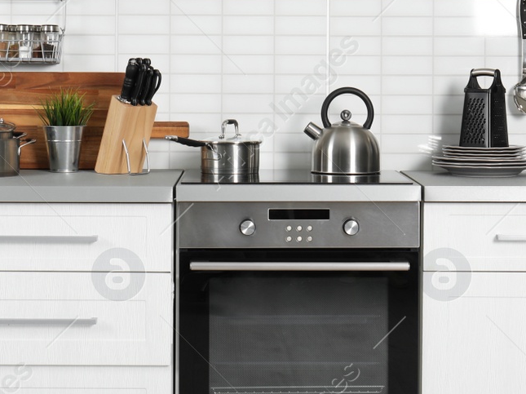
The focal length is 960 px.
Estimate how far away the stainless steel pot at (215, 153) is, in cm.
276.0
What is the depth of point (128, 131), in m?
2.83
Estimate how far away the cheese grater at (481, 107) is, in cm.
296.9
